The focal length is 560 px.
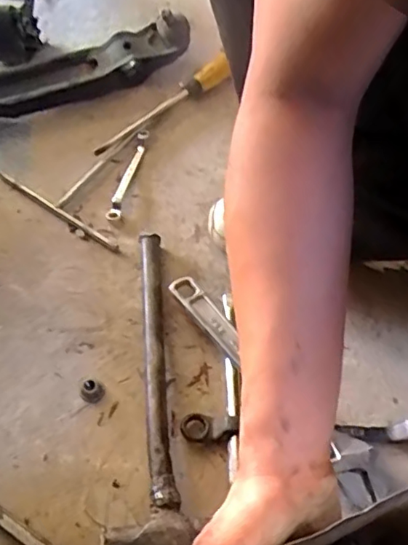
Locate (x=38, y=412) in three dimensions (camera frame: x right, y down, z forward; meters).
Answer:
(-0.167, 0.142, 0.553)

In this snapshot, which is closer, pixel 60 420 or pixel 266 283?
pixel 266 283

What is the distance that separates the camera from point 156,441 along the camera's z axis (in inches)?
19.74

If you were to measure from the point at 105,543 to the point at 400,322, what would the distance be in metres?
0.38

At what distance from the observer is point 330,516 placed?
32.7cm

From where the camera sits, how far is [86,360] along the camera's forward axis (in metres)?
0.58

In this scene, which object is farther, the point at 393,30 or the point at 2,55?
the point at 2,55

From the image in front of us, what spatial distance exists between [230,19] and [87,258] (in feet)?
1.13

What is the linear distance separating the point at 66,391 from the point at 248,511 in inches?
12.46

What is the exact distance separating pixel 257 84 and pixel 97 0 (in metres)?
0.66

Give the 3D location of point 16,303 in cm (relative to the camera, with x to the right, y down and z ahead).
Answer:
(-20.8, 3.5, 62.1)

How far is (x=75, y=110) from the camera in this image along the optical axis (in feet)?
2.50

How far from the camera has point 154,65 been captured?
79.7 cm

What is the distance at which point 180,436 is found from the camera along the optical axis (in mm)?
535

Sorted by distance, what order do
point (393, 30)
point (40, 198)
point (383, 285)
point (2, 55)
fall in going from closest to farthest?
point (393, 30), point (383, 285), point (40, 198), point (2, 55)

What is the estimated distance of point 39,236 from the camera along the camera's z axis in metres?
0.68

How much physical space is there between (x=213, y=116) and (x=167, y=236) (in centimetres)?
20.3

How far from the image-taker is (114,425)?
21.48 inches

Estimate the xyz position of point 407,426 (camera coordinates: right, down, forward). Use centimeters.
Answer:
(19.6, 14.7, 51.8)

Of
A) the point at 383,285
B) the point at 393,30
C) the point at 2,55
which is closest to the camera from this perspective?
the point at 393,30

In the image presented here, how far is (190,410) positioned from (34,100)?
0.46 metres

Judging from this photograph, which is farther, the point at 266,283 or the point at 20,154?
the point at 20,154

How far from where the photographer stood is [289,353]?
0.32 metres
